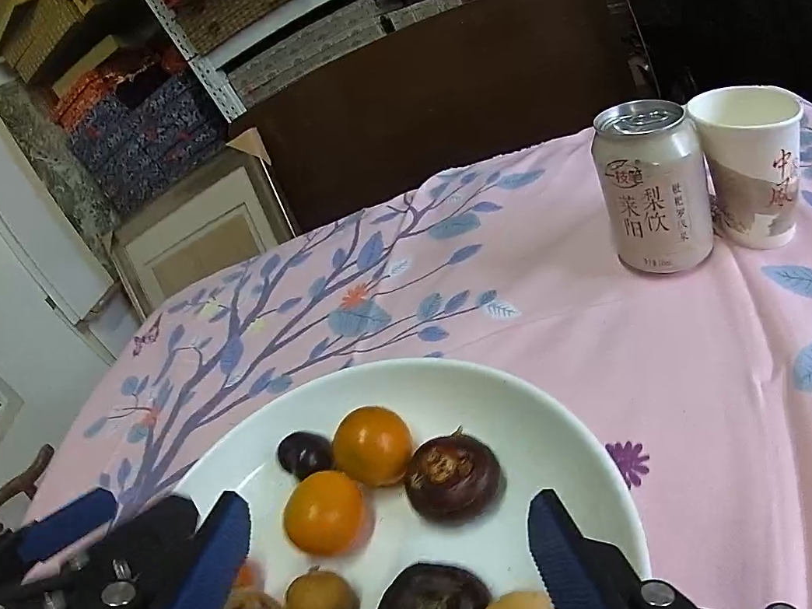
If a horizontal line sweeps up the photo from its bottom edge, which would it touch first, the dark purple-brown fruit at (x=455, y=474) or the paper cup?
The dark purple-brown fruit.

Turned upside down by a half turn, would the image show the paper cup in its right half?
No.

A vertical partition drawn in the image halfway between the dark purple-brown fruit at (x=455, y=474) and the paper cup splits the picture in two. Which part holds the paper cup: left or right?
Right.

